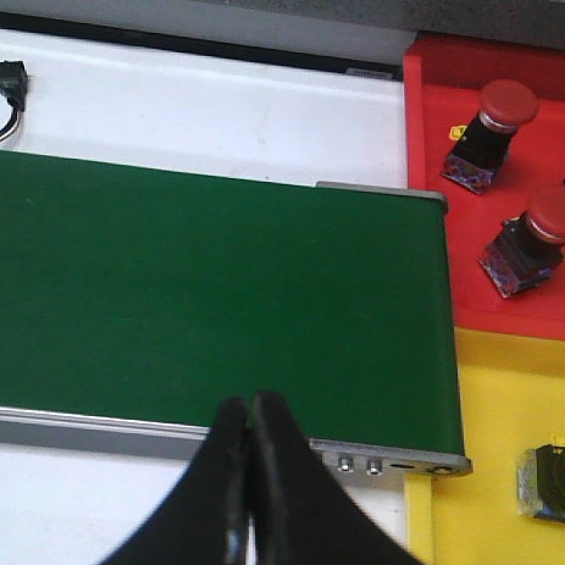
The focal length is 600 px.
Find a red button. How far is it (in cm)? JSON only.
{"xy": [509, 103], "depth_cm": 38.4}
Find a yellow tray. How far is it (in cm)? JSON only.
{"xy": [533, 391], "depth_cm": 37.1}
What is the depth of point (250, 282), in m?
0.320
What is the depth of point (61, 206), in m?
0.334
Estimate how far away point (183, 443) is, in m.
0.295
